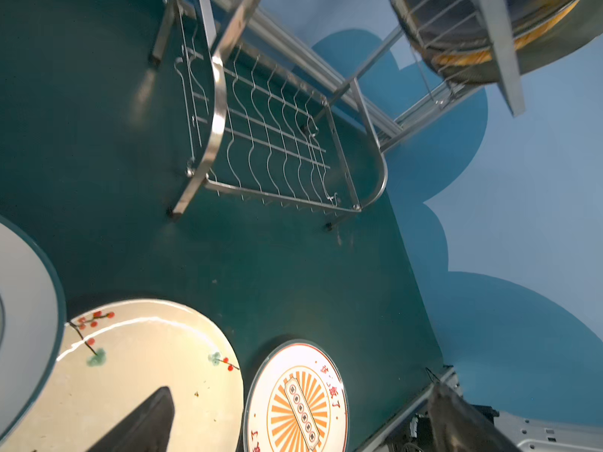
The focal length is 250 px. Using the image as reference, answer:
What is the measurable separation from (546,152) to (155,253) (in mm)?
851

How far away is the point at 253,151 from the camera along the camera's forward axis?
45.7cm

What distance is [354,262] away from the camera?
1.799 feet

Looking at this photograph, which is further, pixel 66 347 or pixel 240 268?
pixel 240 268

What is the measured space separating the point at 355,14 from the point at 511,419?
0.73 m

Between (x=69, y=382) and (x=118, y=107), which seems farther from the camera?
(x=118, y=107)

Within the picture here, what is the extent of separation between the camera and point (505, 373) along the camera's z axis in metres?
0.62

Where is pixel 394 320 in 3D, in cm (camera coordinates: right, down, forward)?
(21.8, 21.0, 57.5)

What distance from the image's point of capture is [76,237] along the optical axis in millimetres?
241

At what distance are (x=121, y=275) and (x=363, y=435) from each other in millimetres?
415

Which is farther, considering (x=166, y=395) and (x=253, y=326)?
(x=253, y=326)

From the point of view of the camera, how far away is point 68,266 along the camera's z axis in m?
0.23

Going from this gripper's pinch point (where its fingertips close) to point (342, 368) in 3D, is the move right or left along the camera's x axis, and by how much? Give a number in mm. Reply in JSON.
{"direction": "right", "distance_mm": 71}

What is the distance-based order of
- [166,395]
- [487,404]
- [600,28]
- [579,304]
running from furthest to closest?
[487,404]
[579,304]
[600,28]
[166,395]

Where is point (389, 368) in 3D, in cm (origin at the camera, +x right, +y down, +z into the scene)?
(17.9, 27.4, 49.3)

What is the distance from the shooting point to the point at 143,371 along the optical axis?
0.22 m

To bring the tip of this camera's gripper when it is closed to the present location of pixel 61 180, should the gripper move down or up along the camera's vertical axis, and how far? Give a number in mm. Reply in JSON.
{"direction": "up", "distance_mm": 100}

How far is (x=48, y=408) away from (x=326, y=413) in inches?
12.20

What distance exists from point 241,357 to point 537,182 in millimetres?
769

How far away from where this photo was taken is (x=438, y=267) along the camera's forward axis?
2.473 ft

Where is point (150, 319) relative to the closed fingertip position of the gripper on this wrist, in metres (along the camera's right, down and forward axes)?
(-0.147, 0.027, 0.152)

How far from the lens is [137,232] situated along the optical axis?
27.8cm

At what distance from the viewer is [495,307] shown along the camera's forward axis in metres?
0.65

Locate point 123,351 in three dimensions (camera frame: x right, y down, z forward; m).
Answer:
(-0.160, 0.106, 0.218)

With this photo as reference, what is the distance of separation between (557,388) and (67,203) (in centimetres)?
94.9

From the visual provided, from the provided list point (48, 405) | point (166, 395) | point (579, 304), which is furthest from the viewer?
point (579, 304)

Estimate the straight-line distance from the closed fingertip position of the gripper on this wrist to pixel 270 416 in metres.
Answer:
0.26
